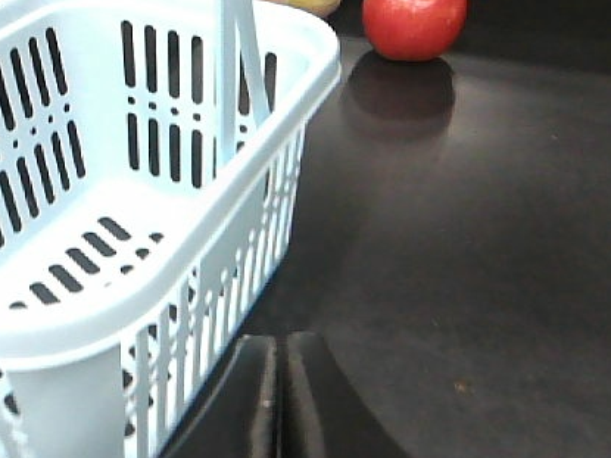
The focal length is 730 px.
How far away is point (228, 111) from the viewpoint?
29.4cm

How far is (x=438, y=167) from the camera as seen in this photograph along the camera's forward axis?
1.923 ft

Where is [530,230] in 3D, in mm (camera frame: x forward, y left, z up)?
(527, -160, -1)

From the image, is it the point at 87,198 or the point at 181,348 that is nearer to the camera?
the point at 181,348

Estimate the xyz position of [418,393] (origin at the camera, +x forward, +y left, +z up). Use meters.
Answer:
(0.402, -0.061, -0.090)

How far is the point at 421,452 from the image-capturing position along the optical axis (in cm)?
37.3

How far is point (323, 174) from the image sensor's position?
0.569 meters

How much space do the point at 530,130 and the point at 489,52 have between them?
0.157m

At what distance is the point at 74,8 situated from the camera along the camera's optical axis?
0.448m

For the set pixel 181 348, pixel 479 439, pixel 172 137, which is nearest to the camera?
pixel 181 348

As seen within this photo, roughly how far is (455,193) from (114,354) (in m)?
0.358

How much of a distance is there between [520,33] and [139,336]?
66.1 centimetres

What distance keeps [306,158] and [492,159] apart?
0.499 ft

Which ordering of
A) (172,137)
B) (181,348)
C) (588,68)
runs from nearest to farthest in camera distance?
(181,348) → (172,137) → (588,68)

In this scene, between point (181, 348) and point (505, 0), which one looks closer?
point (181, 348)

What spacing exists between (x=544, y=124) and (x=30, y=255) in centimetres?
44.4

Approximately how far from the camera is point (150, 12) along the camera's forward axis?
1.463 feet

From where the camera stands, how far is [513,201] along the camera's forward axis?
55.6 cm

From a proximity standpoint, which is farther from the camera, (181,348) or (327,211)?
(327,211)

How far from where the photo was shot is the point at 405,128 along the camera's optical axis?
24.86 inches

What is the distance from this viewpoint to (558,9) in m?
0.787

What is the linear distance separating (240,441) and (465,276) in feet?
1.360

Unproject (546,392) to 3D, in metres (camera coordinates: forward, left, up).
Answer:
(0.410, -0.132, -0.090)
